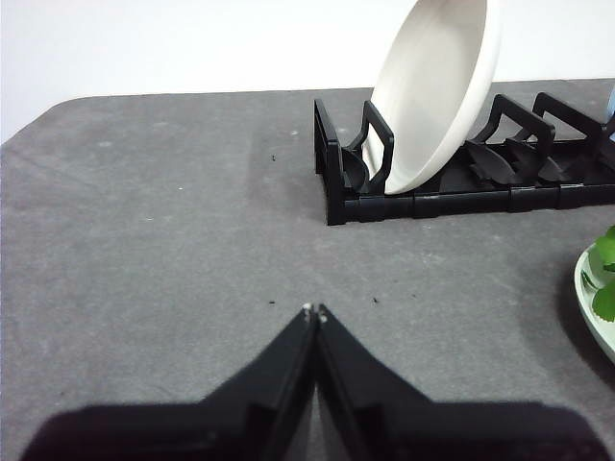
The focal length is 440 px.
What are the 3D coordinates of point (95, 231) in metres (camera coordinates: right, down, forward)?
(-0.189, 0.001, 0.378)

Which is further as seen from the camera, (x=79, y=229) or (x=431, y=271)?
(x=79, y=229)

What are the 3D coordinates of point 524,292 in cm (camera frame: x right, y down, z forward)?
(14.8, 4.3, 30.9)

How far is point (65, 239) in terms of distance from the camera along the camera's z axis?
1.208 ft

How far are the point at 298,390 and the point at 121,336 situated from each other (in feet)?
0.72

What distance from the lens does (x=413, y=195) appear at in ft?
1.27

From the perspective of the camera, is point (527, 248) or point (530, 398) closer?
point (530, 398)

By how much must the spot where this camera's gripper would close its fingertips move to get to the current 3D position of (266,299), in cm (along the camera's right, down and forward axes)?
(-3.4, 2.1, 17.3)

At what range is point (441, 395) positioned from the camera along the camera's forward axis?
241 millimetres

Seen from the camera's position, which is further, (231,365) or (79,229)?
(79,229)

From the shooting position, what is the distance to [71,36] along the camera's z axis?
0.65 meters

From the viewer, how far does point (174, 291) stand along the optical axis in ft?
1.03

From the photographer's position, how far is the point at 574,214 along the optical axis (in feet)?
1.30

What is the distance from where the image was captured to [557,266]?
333mm

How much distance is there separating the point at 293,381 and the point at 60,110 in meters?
0.71

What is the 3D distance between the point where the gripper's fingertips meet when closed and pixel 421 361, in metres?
0.15

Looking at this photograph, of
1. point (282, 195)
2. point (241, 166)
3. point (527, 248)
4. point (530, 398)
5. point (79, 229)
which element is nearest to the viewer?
point (530, 398)

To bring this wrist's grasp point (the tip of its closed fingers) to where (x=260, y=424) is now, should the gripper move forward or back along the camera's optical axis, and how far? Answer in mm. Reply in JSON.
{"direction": "back", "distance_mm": 70}

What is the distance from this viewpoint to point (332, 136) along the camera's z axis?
36.2 centimetres

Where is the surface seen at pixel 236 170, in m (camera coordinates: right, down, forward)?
(-0.085, -0.066, 0.477)

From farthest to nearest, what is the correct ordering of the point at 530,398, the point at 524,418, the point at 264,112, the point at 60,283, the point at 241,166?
the point at 264,112 > the point at 241,166 > the point at 60,283 > the point at 530,398 > the point at 524,418

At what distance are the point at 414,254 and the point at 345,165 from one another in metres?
0.14

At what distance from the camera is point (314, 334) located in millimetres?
111

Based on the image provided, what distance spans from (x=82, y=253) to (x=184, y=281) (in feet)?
0.32

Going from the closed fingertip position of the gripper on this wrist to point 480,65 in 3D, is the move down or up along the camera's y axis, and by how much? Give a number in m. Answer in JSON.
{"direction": "up", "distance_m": 0.142}

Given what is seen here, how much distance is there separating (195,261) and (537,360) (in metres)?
0.24

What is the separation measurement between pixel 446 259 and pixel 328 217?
105 millimetres
